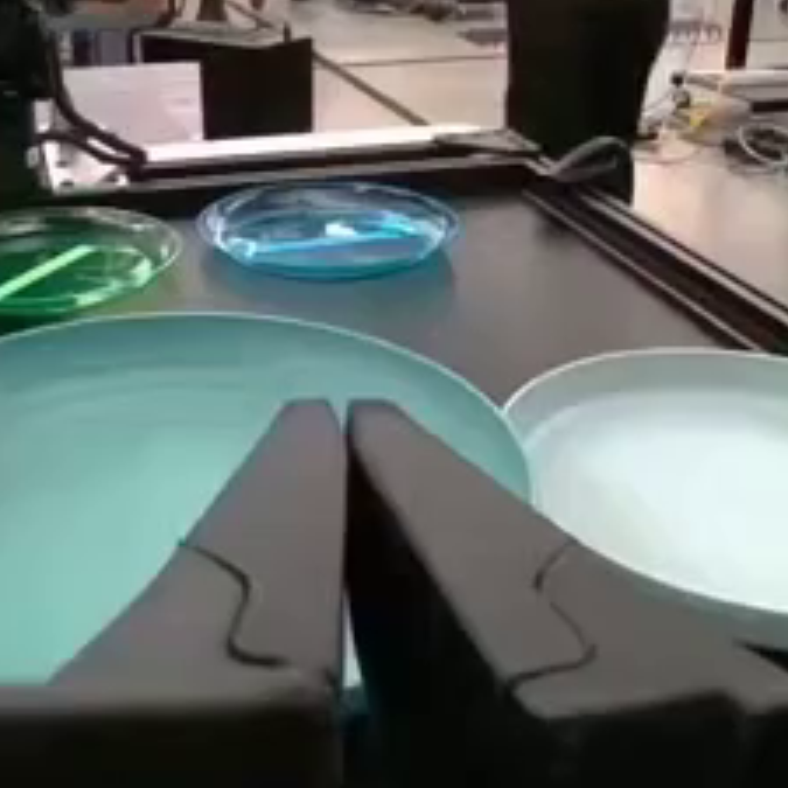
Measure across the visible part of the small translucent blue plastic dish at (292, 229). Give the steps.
True span ≈ 15.2 cm
Edge pixels: (204, 231), (457, 231)
Span in the image = 457 - 204 = 253 px
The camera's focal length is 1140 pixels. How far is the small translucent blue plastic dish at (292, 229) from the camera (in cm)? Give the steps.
Depth = focal length * true span / span in the image = 1140 * 15.2 / 253 = 68.5 cm
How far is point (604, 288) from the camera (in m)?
0.63
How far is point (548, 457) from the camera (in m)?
0.46
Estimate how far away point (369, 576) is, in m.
0.09
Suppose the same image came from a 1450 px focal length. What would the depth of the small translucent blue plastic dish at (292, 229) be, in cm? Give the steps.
Depth = focal length * true span / span in the image = 1450 * 15.2 / 253 = 87.1 cm
